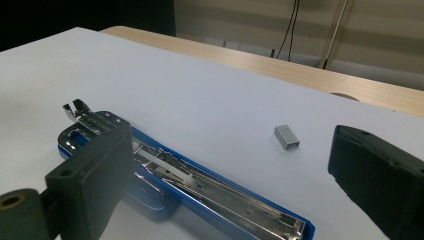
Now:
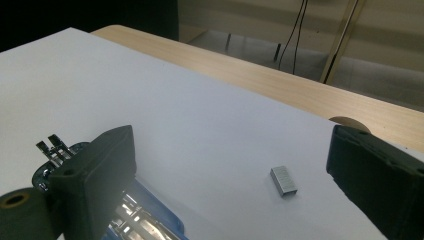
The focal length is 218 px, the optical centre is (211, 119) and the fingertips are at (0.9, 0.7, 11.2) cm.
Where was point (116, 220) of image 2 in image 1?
[142, 160]
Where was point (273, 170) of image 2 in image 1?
[277, 128]
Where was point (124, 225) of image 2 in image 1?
[150, 163]
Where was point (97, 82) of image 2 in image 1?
[108, 68]
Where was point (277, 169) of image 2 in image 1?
[280, 127]
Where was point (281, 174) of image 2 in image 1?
[284, 131]
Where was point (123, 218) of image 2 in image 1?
[147, 159]
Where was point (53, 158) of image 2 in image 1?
[78, 120]
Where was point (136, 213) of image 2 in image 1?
[160, 154]
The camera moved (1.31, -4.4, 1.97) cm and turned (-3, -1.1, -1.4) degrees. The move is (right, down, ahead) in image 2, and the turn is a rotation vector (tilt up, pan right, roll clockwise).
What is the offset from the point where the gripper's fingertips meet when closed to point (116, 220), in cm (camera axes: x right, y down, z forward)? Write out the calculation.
Match in image 1: (142, 160)
Lens distortion: small
Corrected for the turn = (142, 160) rotated by (3, 1.1, 1.4) degrees = (146, 146)
Parallax in y = 146 - 220 = -74 px
Pixels from centre = 146 - 119 = 27 px
Depth = (focal length · move down - pixels from centre · move ahead) / parallax = (218 · (-4.4) - 27 · 1.97) / (-74) = (-959.2 - 53.19) / (-74) = -1012.39 / (-74) = 13.7 cm
Right of the camera = (x - centre x) · depth / focal length = (116 - 211) · 13.7 / 218 = -6.0 cm
Down from the camera = (y - centre y) · depth / focal length = (220 - 119) · 13.7 / 218 = 6.3 cm
From the fingertips = (right, down, depth) - fingertips = (-6.0, 6.3, 13.7) - (0.9, 0.7, 11.2) = (-6.9, 5.6, 2.5) cm
Would the fingertips close on that exact spot? no
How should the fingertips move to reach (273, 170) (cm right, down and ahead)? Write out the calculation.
Match in image 1: (277, 128)
Lens distortion: small
Corrected for the turn = (277, 128) rotated by (3, 1.1, 1.4) degrees = (281, 118)
Parallax in y = 118 - 170 = -52 px
Pixels from centre = 118 - 119 = -1 px
Depth = (focal length · move down - pixels from centre · move ahead) / parallax = (218 · (-4.4) - (-1) · 1.97) / (-52) = (-959.2 - (-1.97)) / (-52) = -957.23 / (-52) = 18.4 cm
Right of the camera = (x - centre x) · depth / focal length = (273 - 211) · 18.4 / 218 = 5.2 cm
Down from the camera = (y - centre y) · depth / focal length = (170 - 119) · 18.4 / 218 = 4.3 cm
From the fingertips = (right, down, depth) - fingertips = (5.2, 4.3, 18.4) - (0.9, 0.7, 11.2) = (4.3, 3.6, 7.2) cm
Would the fingertips close on that exact spot? no
